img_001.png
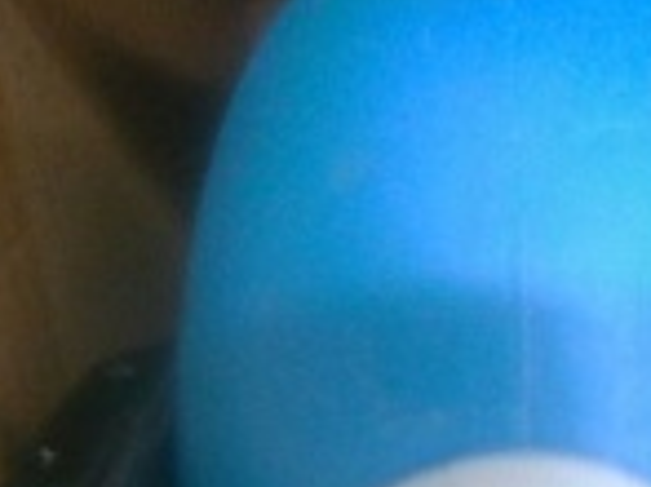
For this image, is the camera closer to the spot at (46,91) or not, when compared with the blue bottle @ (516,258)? No.
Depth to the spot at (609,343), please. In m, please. 0.069
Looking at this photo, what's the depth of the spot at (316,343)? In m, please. 0.073
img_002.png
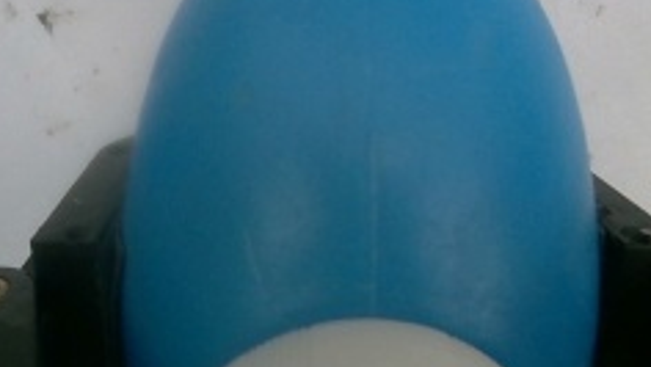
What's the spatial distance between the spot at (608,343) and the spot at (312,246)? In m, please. 0.045
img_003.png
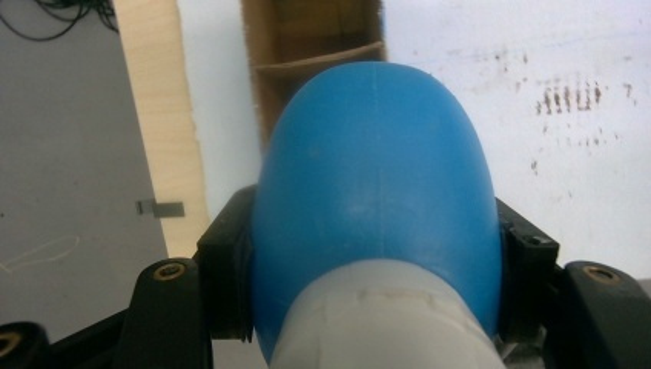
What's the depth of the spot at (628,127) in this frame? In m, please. 0.390
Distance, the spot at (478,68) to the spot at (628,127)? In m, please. 0.191
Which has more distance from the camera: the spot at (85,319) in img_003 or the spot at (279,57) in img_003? spot at (85,319) in img_003
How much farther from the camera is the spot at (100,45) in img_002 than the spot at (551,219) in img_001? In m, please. 0.138
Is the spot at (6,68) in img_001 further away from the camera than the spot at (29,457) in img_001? Yes.
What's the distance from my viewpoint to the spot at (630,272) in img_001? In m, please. 0.070
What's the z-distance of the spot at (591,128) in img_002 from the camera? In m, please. 0.228
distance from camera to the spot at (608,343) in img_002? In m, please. 0.085
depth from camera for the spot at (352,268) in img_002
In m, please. 0.068
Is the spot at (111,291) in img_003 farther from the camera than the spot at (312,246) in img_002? Yes.
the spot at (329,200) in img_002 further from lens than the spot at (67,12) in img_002 No.
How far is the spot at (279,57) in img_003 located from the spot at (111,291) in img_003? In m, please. 1.245
